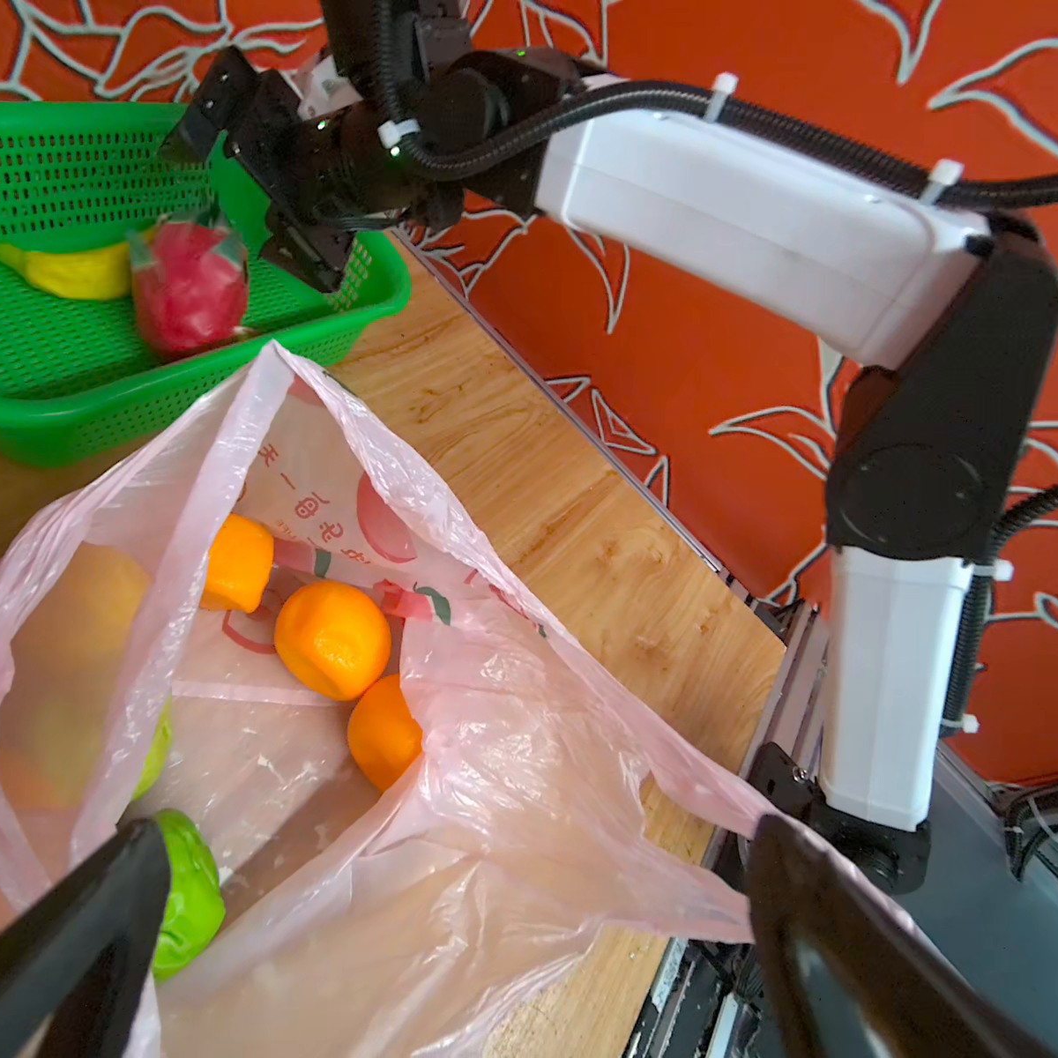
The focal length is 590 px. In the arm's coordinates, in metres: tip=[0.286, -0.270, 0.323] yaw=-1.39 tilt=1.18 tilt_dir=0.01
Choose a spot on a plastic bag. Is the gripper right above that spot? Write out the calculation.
Plastic bag: at (413, 905)
Where the gripper would land: (223, 973)
Offset right in the picture ≈ 0.086 m
Offset up in the picture ≈ 0.027 m
Picture right, in the arm's axes = (cos(yaw), sin(yaw)) = (cos(-1.39), sin(-1.39)) = (0.180, -0.984)
Picture up, in the arm's axes = (-sin(yaw), cos(yaw)) = (0.984, 0.180)
Move = offset right · picture right + offset up · picture up = 0.086 · (0.180, -0.984) + 0.027 · (0.984, 0.180) = (0.042, -0.080) m
Goal = tip + move = (0.286, -0.270) + (0.042, -0.080) = (0.328, -0.350) m
Length of the move = √(0.042² + (-0.080)²) = 0.090 m
Lined up (within 0.02 m)? 0.090 ≥ 0.02, so no
